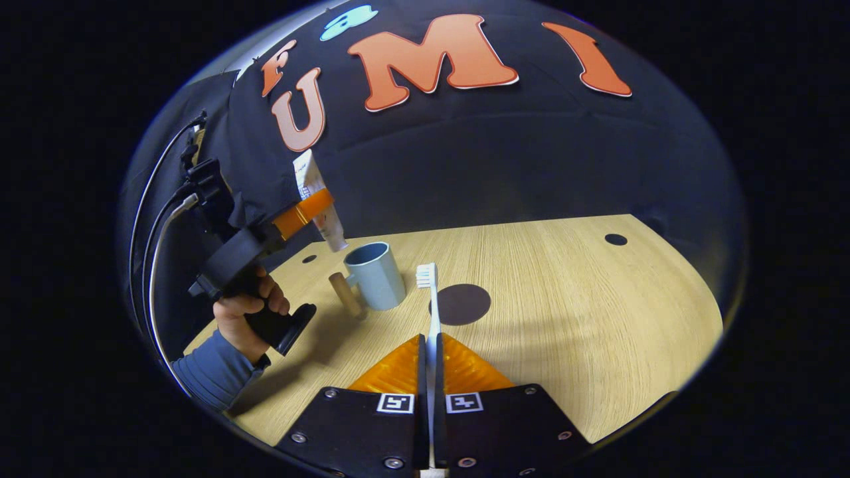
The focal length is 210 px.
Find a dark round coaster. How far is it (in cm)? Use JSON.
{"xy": [462, 303], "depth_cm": 29.8}
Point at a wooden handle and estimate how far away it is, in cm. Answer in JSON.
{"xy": [345, 294], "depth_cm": 28.2}
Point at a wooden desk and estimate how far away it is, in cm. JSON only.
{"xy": [564, 299], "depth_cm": 24.9}
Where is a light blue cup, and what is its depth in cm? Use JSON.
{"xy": [375, 275], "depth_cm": 29.4}
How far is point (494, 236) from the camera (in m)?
0.469
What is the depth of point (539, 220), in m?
0.481
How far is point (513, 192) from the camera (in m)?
0.451
